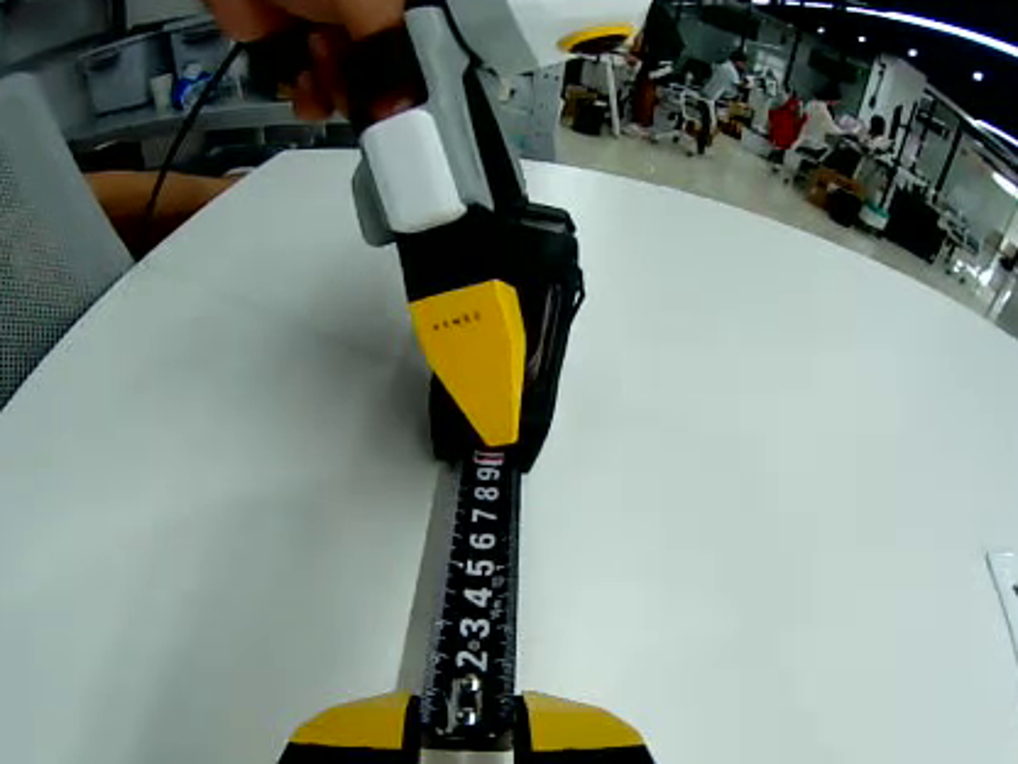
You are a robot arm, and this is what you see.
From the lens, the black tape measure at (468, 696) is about 0.119 m away.
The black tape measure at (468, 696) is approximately 0.020 m in width.
